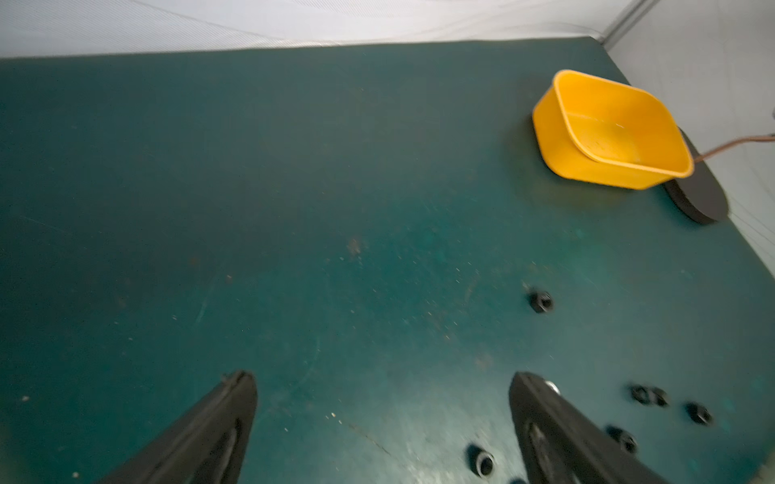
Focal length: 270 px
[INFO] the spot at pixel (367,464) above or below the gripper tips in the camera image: below
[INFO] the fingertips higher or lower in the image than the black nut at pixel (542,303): lower
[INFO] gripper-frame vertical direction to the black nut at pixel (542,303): down
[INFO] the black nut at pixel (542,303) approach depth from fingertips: 20.2 cm
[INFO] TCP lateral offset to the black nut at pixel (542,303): right 19.8 cm
